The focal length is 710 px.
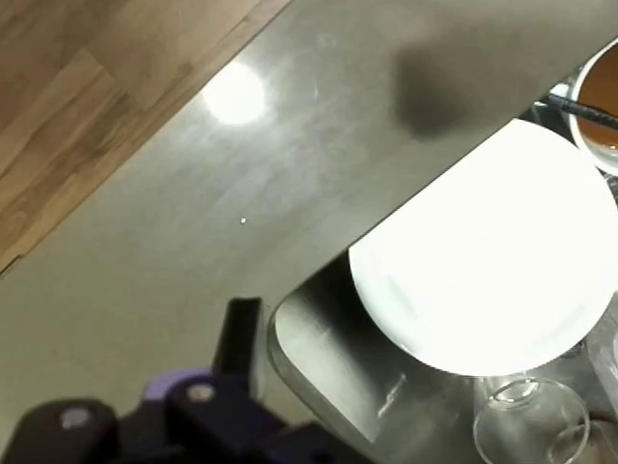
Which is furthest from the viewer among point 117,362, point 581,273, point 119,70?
point 119,70

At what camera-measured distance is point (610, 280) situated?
0.417m

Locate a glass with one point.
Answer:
[531,426]

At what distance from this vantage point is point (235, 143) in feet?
1.005

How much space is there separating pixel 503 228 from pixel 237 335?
31.6 centimetres

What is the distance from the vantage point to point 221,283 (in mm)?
330

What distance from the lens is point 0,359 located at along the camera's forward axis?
35.8 centimetres

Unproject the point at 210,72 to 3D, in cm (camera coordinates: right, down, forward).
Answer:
(-16.8, -27.0, 122.2)

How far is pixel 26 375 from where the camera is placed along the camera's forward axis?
0.359 metres

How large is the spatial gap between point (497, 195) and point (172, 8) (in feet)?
2.988

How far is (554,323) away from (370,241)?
0.409 feet

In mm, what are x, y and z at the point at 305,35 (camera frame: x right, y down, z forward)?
(-1, -79, 288)

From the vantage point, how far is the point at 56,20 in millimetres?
1222

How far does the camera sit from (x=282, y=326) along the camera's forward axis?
1.225ft

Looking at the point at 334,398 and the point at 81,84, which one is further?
the point at 81,84

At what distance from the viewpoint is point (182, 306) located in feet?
1.102

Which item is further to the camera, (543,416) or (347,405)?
(543,416)

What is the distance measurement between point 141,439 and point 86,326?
0.812 feet

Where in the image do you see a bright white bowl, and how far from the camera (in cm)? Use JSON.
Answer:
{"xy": [487, 248], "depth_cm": 43.2}
